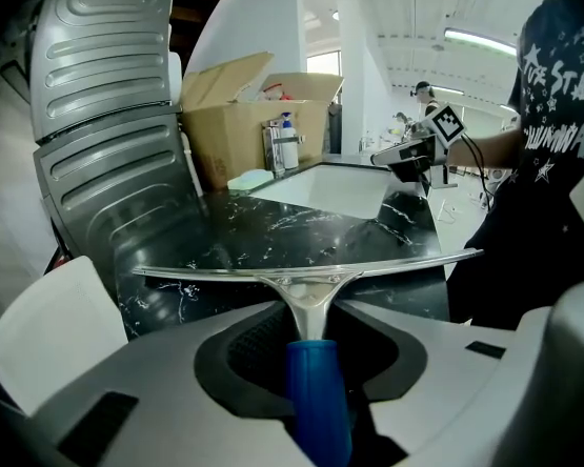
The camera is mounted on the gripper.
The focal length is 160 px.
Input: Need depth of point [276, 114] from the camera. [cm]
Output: 48.7cm
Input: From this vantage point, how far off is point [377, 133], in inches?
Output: 65.0in
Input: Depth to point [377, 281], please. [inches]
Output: 5.2in
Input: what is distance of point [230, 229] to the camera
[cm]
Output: 24.1cm
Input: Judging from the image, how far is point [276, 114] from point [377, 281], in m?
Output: 0.609m
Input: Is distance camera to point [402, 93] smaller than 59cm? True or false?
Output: False
